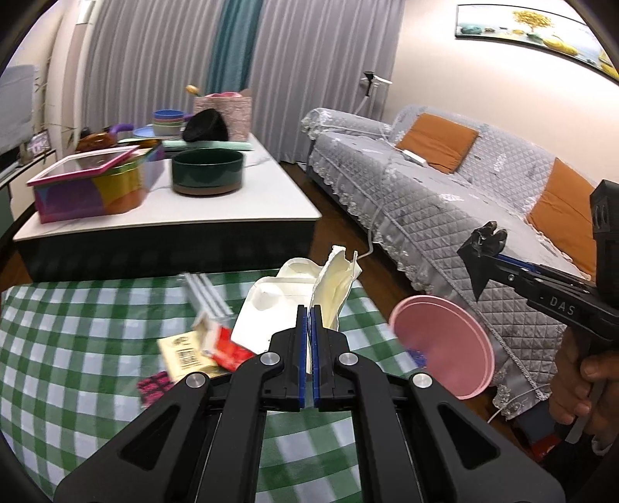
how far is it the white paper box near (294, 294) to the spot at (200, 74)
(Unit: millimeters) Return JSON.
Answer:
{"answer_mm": 2168}
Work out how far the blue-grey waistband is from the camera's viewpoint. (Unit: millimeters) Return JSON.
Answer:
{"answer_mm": null}
